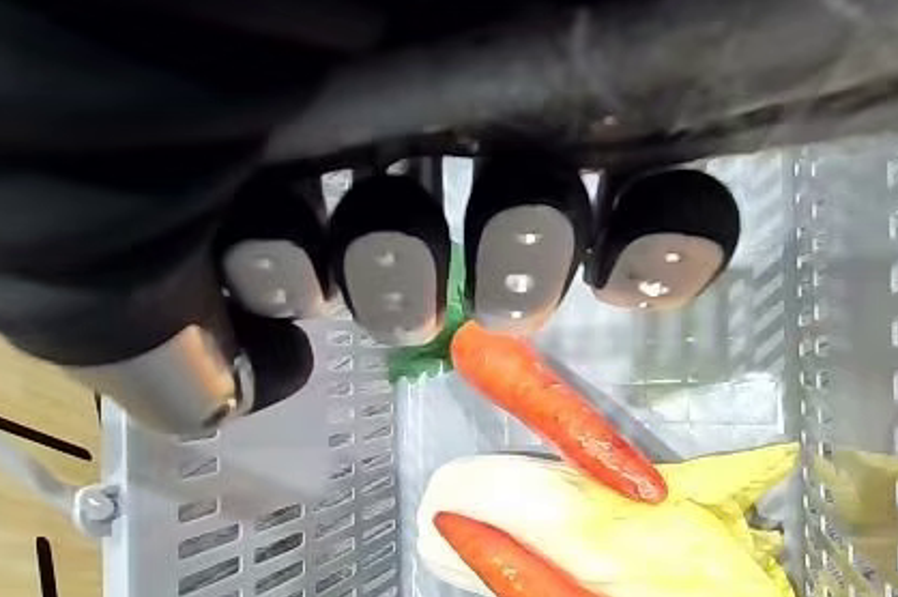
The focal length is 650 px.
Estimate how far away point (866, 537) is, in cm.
15.9
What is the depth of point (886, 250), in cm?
15.3
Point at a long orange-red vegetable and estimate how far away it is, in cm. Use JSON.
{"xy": [499, 363], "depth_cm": 34.0}
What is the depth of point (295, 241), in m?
0.083
